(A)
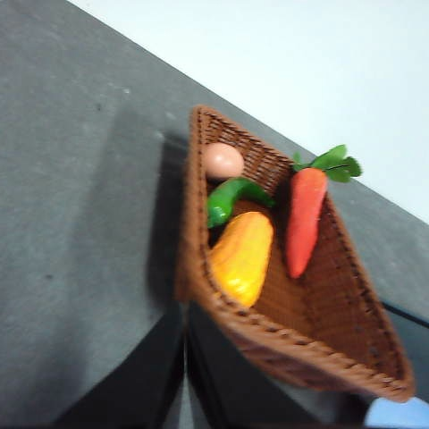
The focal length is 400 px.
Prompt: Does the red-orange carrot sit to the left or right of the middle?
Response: right

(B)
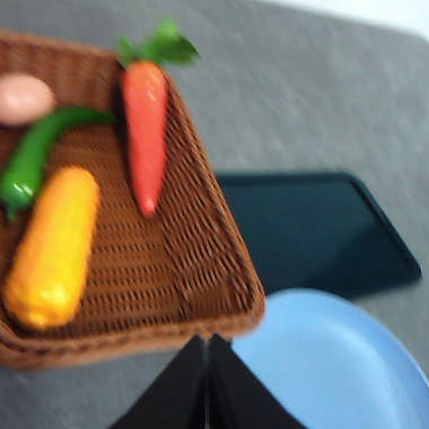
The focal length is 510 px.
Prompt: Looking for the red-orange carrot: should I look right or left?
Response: left

